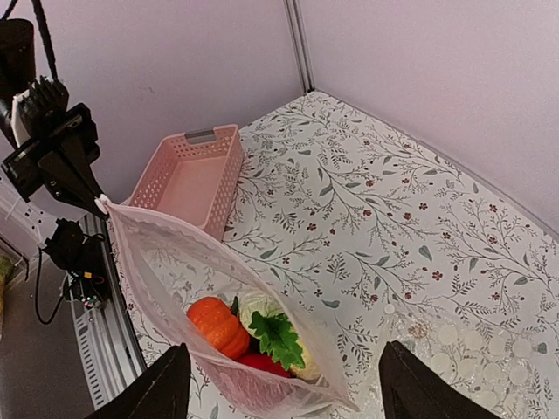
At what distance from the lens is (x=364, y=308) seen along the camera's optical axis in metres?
0.418

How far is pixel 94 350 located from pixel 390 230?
0.596 meters

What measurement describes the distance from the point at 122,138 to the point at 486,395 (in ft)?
2.956

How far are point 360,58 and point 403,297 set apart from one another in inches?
21.70

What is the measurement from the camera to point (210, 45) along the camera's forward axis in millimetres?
664

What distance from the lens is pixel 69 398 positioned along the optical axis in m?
0.385

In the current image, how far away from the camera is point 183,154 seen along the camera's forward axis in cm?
72.6

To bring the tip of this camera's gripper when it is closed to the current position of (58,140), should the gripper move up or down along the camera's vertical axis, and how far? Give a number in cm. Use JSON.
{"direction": "up", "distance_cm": 11.1}

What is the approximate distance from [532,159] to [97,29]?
0.908 meters

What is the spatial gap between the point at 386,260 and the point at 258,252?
0.221 metres

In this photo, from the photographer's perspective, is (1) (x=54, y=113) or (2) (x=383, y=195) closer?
(1) (x=54, y=113)

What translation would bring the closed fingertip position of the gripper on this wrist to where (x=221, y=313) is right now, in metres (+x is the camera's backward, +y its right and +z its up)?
(-0.207, -0.065, -0.061)

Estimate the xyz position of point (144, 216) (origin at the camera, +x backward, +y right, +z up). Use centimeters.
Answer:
(-21.1, -10.4, -0.7)

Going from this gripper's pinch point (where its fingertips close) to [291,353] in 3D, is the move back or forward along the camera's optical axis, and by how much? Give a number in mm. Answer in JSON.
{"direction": "forward", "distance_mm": 133}

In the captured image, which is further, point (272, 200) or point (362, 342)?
point (272, 200)

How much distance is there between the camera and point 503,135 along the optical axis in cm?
43.2

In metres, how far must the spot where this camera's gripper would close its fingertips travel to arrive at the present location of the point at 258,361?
0.231

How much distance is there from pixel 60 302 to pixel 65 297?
20mm

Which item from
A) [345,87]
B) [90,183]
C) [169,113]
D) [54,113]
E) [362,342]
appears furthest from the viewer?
[345,87]

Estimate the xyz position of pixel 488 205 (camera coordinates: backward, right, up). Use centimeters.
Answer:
(-47.4, 39.8, 0.4)

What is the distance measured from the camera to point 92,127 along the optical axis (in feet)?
0.824

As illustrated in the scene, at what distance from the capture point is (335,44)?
68.2 centimetres

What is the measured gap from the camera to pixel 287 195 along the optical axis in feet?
1.961

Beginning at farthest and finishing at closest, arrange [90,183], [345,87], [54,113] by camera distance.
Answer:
[345,87], [90,183], [54,113]

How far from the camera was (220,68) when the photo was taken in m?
0.718

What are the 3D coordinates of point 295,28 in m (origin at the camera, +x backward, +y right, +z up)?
(-0.744, 0.042, 0.512)

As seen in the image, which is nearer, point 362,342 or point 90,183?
point 90,183
